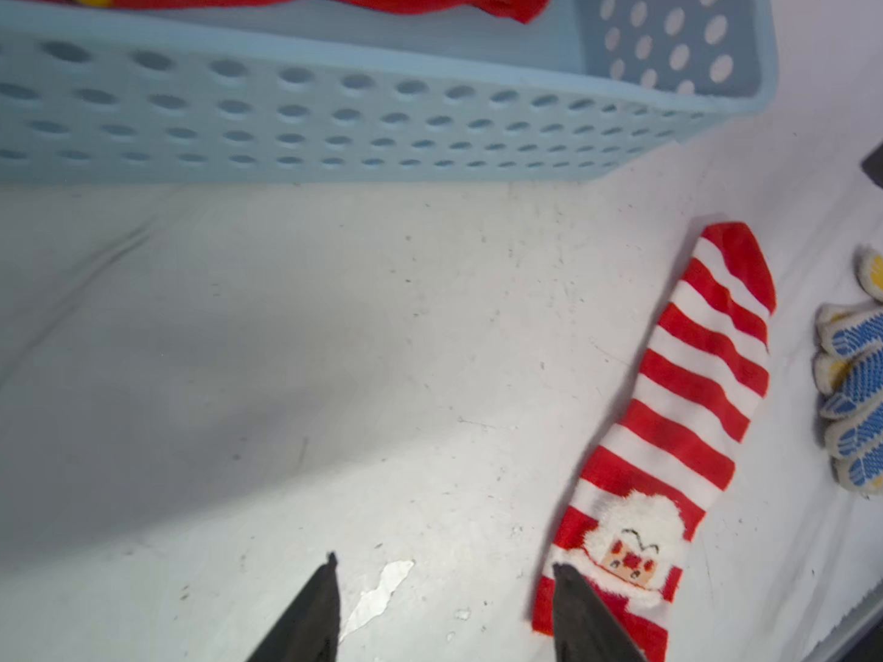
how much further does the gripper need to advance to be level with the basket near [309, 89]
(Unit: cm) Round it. The basket near [309, 89]: 6 cm.
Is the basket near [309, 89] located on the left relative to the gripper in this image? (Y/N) Y
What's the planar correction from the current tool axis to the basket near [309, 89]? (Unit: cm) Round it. You'd move 4 cm left and 10 cm up.
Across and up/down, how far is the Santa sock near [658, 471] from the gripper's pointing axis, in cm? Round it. Move 11 cm right and 6 cm down.
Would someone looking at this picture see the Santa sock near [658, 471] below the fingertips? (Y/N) N.
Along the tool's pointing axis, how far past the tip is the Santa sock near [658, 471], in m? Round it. Around 0.10 m to go.
